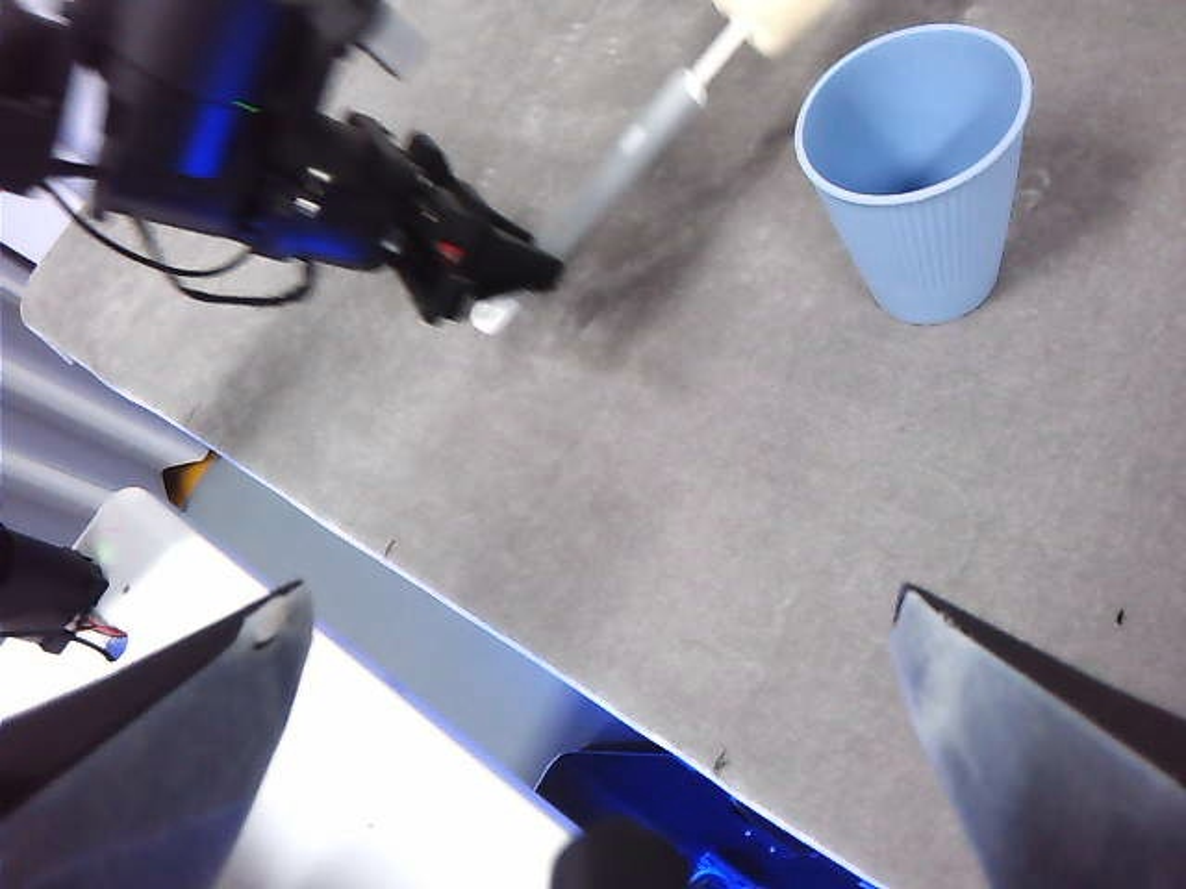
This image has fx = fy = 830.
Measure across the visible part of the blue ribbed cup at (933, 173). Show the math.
Physical span ≈ 7.8 cm
Opposite edges: (796, 148), (1014, 189)
Apparent span = √((1014 − 796)² + (189 − 148)²) = 222 px
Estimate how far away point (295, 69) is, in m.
0.300
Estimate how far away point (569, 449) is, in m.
0.437
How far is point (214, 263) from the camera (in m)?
0.642
